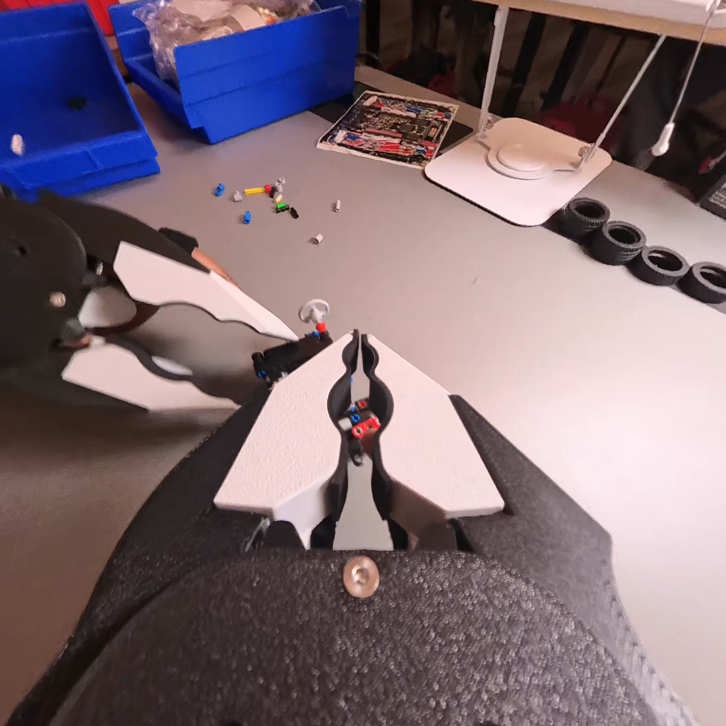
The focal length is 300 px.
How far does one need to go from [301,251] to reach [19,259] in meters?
0.220

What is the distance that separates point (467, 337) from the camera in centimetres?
26.9

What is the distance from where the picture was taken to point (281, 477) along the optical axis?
0.228ft

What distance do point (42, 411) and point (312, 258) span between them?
25.6 cm

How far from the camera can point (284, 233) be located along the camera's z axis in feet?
1.110

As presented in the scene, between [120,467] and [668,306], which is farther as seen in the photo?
[668,306]

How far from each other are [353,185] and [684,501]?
1.410 feet

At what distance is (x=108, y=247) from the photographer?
0.484 feet

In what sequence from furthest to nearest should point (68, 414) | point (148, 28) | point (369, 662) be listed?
point (148, 28)
point (68, 414)
point (369, 662)

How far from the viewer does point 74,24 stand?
43.1 cm

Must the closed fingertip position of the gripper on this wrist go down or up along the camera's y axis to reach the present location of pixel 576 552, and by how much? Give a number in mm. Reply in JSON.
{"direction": "down", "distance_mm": 50}

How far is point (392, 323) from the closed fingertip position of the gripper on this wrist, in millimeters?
129

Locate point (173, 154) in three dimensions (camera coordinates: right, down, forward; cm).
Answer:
(-26.0, -28.6, 41.8)

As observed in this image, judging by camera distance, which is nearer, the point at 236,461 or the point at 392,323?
the point at 236,461

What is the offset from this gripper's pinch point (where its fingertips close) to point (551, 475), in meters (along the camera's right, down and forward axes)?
(0.131, 0.093, 0.059)

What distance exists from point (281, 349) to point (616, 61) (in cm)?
280.0

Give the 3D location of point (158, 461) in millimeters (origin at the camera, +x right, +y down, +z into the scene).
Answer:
(-145, 70, 216)

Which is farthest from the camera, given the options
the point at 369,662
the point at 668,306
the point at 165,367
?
the point at 668,306

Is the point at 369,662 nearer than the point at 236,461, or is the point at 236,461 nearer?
the point at 369,662

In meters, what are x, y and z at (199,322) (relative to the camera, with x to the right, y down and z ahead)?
(-0.149, -0.037, 0.276)

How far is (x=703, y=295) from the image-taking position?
28.5 cm

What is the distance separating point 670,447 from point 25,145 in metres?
0.810

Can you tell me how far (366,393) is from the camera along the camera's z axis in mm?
243

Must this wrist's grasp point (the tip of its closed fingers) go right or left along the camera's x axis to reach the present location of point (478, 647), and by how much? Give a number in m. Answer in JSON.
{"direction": "right", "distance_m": 0.016}

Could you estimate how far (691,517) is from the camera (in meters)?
0.199

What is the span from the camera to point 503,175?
1.270 ft

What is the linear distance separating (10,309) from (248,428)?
0.470 feet
